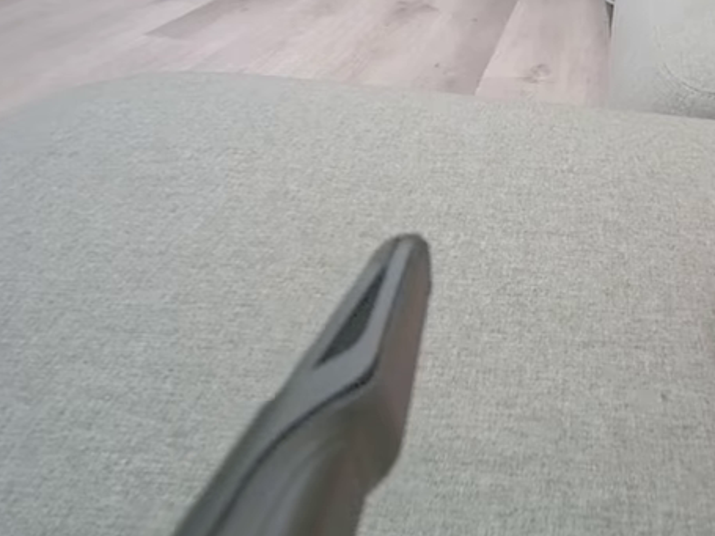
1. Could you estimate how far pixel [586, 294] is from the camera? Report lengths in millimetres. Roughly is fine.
269 mm
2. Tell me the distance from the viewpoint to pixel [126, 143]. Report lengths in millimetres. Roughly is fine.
406 mm
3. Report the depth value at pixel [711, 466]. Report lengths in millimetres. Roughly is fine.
204 mm
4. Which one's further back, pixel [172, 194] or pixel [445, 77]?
pixel [445, 77]
